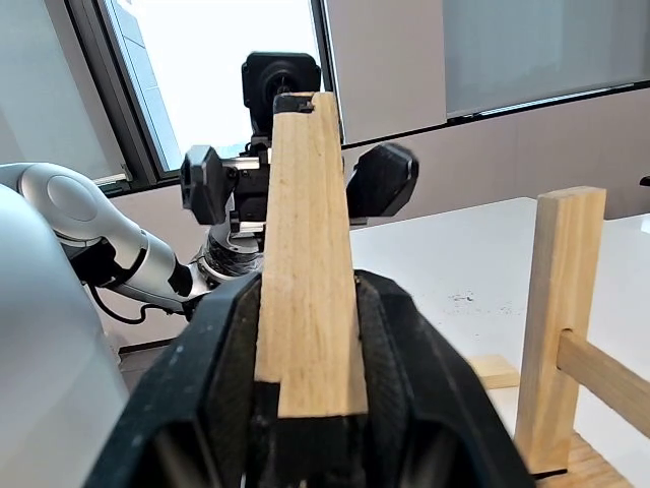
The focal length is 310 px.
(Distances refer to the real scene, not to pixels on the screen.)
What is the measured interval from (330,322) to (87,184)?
31.6cm

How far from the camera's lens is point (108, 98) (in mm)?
1268

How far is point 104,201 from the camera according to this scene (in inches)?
11.97

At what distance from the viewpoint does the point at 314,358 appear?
0.082m

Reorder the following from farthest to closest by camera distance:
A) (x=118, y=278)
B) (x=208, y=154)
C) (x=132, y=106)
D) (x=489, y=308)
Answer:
1. (x=132, y=106)
2. (x=489, y=308)
3. (x=118, y=278)
4. (x=208, y=154)

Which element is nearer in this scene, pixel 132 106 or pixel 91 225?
pixel 91 225

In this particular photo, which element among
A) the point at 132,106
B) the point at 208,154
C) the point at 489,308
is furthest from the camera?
the point at 132,106

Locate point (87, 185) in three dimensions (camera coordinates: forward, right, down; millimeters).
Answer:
(291, -219, -72)

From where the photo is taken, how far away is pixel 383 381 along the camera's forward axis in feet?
0.216

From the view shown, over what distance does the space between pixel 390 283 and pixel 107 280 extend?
33.7cm

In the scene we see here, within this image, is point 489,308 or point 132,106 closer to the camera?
point 489,308

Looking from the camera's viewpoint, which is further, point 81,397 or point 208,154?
point 81,397

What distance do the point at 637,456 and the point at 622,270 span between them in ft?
1.109

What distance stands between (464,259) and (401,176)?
0.504 m

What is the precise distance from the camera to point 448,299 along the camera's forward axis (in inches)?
19.72

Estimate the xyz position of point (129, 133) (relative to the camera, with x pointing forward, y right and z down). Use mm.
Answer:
(1327, -818, -548)

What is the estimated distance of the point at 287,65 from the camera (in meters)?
0.201

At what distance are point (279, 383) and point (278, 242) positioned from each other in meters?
0.043

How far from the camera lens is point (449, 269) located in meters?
0.584

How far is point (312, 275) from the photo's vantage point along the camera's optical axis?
94 millimetres

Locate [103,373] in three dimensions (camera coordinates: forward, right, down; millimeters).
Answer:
(250, -176, 91)

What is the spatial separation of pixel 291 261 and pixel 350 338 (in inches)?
1.17

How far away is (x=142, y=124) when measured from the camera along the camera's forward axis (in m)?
1.335
